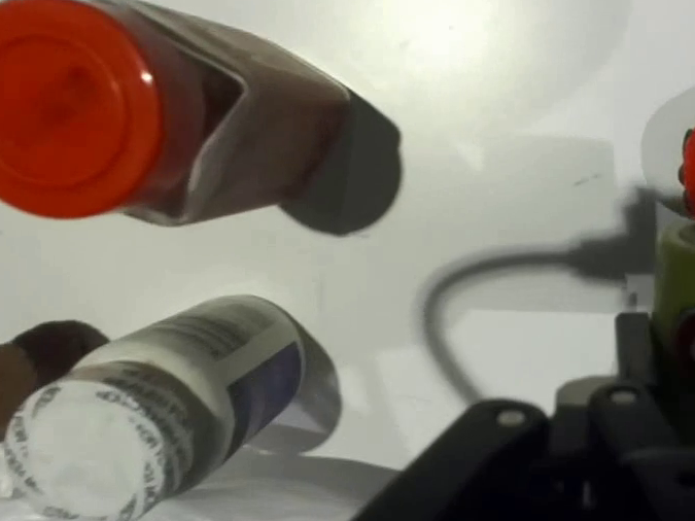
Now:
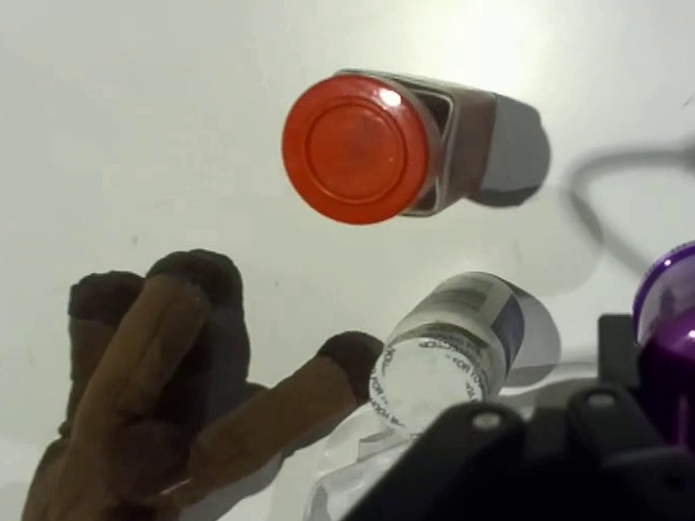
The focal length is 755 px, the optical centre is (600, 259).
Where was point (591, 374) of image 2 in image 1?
[368, 463]
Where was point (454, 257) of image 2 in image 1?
[232, 275]
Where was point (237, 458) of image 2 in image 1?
out of view
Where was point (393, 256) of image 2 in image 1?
[164, 247]
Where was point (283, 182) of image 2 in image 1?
hidden
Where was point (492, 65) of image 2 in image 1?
[361, 59]
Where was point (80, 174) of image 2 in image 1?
out of view
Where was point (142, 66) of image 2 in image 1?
out of view
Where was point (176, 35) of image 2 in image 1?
out of view
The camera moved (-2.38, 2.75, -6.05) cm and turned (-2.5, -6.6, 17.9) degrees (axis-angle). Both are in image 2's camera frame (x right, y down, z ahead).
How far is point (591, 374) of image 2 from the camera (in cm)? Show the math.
Match in image 1: (368, 463)
Lens distortion: small
Without the rotation = (368, 463) rotated by (2.5, 6.6, -17.9) degrees = (527, 470)
Parallax in y = 470 - 374 = 96 px
Pixels from centre = 470 - 259 = 211 px
Depth = (focal length × move down - pixels from centre × move ahead) / parallax = (755 × 2.75 - 211 × (-6.05)) / 96 = (2076.25 - (-1276.55)) / 96 = 3352.8 / 96 = 34.9 cm
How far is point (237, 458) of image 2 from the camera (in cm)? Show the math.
Match in image 1: out of view, so can't triangulate
Estimated depth ≈ 29.5 cm
